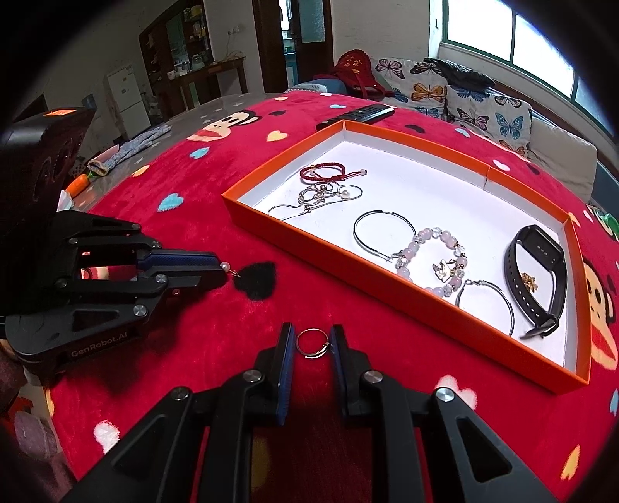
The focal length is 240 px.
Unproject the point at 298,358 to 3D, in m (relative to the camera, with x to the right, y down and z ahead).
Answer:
(-0.007, 0.049, 0.121)

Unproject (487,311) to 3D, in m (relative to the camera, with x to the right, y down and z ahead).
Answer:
(0.116, 0.029, 0.123)

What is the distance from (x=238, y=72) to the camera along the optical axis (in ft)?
6.26

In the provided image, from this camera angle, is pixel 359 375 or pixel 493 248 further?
pixel 493 248

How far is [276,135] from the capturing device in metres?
0.29

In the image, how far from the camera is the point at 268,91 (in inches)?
80.50

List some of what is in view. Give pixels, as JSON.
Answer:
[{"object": "carrot toy", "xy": [78, 185]}, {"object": "red cord bracelet", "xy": [322, 173]}, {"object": "silver hoop", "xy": [381, 230]}, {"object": "pink bead bracelet", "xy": [430, 254]}, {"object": "small gold ring", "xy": [312, 343]}, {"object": "black watch band", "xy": [536, 267]}]

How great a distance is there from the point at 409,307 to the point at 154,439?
5.15 inches

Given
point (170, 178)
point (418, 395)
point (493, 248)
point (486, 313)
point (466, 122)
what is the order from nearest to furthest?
point (418, 395) → point (486, 313) → point (493, 248) → point (170, 178) → point (466, 122)

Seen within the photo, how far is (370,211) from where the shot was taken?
0.18 metres

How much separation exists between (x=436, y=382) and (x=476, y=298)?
2.51 inches

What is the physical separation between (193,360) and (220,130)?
367 millimetres

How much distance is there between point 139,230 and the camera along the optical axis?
5.49 inches

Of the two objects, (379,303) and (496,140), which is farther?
(496,140)

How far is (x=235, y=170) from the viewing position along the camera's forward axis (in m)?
0.25

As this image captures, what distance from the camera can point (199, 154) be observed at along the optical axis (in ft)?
0.93

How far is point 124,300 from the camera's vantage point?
95mm

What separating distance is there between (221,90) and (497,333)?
3380mm
